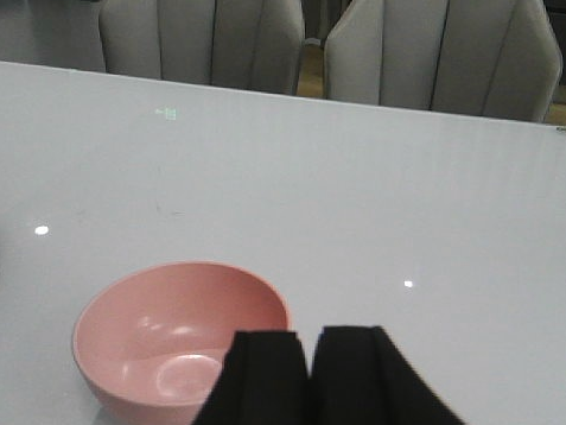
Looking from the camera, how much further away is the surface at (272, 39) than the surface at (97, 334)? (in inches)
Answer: 36.4 inches.
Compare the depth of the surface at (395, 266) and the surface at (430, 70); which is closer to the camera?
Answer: The surface at (395, 266).
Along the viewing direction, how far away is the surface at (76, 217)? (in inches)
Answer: 23.2 inches.
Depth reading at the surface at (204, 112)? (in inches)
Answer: 33.6 inches.
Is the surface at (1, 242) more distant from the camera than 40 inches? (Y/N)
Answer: N.
